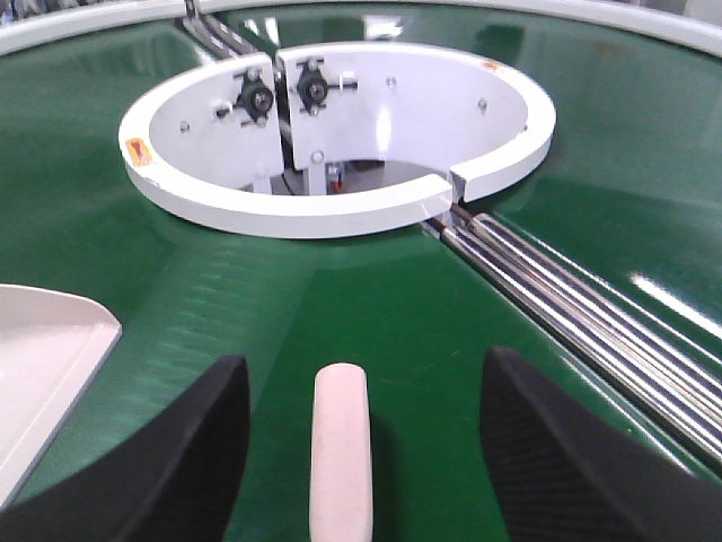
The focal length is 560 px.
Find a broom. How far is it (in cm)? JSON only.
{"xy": [341, 453], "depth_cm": 35.7}
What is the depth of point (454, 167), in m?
0.686
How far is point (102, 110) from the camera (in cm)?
93.9
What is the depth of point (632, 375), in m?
0.476
